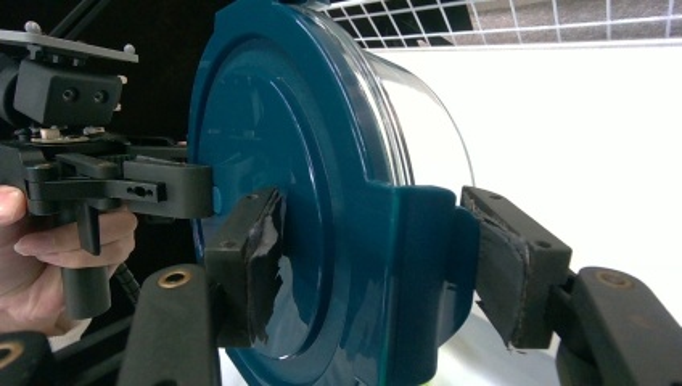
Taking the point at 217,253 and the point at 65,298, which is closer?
the point at 217,253

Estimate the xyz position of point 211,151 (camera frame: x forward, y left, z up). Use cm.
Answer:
(16.9, 6.2, 2.0)

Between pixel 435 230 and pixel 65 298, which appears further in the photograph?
pixel 65 298

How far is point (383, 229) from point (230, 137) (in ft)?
0.321

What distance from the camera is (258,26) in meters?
0.103

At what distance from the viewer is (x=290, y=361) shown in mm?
114

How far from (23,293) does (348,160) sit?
10.01 inches

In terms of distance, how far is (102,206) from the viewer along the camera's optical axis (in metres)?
0.156

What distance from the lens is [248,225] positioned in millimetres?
77

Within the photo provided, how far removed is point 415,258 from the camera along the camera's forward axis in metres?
0.071

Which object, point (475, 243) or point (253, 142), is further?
point (253, 142)

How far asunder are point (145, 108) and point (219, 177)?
3.559 feet

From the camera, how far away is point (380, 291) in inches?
2.86

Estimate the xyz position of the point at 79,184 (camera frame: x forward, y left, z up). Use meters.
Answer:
(0.148, 0.111, 0.004)

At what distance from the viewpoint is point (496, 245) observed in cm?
7.8

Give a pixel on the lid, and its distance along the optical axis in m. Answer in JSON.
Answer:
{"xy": [274, 145], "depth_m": 0.105}

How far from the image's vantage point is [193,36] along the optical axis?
1070 millimetres
